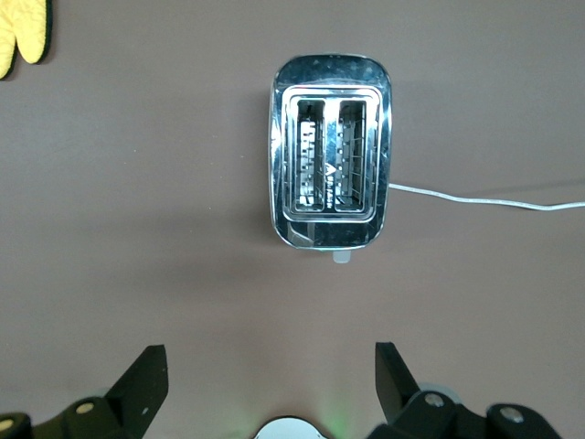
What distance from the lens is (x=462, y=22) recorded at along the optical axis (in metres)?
0.581

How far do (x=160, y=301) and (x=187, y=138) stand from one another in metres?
0.309

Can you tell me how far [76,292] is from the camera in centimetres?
66.8

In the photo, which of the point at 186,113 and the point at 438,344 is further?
the point at 438,344

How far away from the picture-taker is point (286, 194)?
17.99 inches

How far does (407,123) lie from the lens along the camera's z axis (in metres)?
0.610

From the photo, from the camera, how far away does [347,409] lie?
0.708 meters

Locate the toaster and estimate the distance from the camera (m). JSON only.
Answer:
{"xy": [329, 178], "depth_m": 0.450}

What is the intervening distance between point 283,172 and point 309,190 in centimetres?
8.6

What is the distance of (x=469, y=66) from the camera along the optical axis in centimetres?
59.3

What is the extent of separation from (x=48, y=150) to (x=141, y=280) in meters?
0.280

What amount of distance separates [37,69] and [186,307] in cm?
48.8

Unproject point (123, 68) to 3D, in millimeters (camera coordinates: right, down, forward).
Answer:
(-290, -260, 597)

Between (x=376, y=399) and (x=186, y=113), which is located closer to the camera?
(x=186, y=113)

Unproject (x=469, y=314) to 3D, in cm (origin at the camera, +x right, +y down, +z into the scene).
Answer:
(33.3, 17.8, 67.0)

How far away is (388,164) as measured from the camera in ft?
1.481

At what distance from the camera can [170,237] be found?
25.52 inches

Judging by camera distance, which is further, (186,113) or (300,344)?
(300,344)
